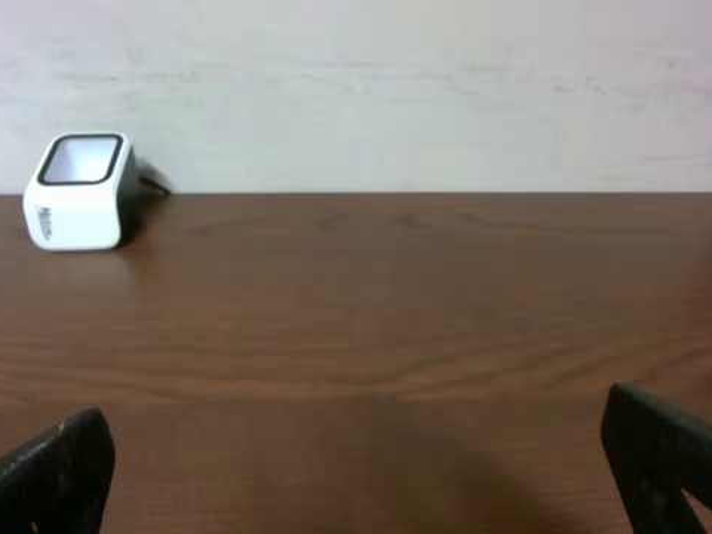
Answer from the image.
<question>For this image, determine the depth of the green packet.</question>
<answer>no green packet visible</answer>
<question>Give the pixel coordinates of the white scanner.</question>
<answer><82, 189></answer>
